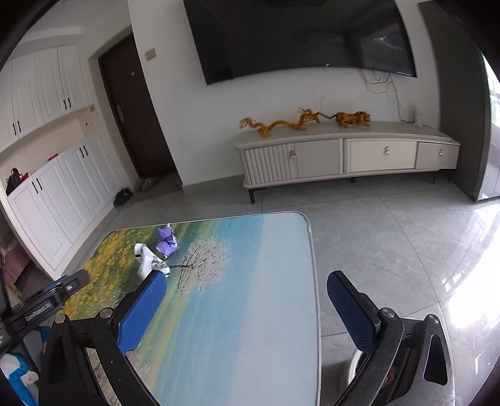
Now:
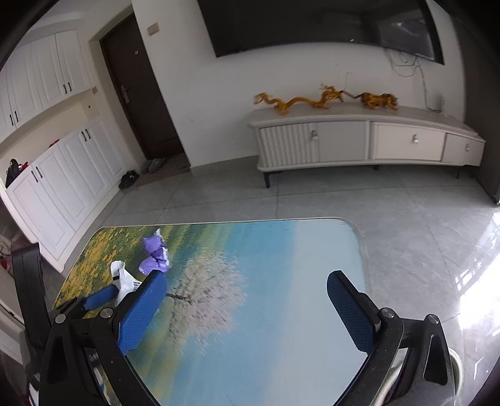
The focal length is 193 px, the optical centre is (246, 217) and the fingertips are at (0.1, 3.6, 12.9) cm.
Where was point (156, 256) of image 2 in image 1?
[168, 240]
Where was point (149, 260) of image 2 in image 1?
[163, 243]
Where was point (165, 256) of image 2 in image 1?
[174, 240]
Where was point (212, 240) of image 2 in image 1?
[207, 230]
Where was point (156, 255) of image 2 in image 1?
[168, 240]
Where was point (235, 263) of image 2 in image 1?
[223, 242]
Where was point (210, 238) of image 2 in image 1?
[206, 229]
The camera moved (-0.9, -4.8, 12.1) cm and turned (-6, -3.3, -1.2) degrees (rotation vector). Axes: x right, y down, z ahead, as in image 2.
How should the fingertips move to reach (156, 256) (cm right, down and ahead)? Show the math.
Same point in image 1: (168, 240)
Lens distortion: small
Corrected for the turn = (168, 240) rotated by (6, 3.3, 1.2) degrees = (181, 218)
Shift in y = 218 - 256 = -38 px
Pixels from centre = 218 - 217 = 1 px
Depth = (focal length * move down - pixels from centre * move ahead) / shift = (193 * (-4.8) - 1 * 12.1) / (-38) = (-926.4 - 12.1) / (-38) = -938.5 / (-38) = 24.7 cm
Right of the camera ≈ -12.7 cm
Down from the camera ≈ 5.5 cm
Offset = (right, down, depth) - fingertips = (-12.7, 5.5, 24.7) - (0.1, 3.6, 12.9) = (-12.8, 1.9, 11.8) cm
Between the fingers? no
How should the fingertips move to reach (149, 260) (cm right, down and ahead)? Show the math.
Same point in image 1: (163, 243)
Lens distortion: too large to triangulate
Depth by eye ≈ 23.1 cm
Right of the camera ≈ -13.0 cm
Down from the camera ≈ 5.8 cm
Offset = (right, down, depth) - fingertips = (-13.0, 5.8, 23.1) - (0.1, 3.6, 12.9) = (-13.1, 2.2, 10.2) cm
Between the fingers? no
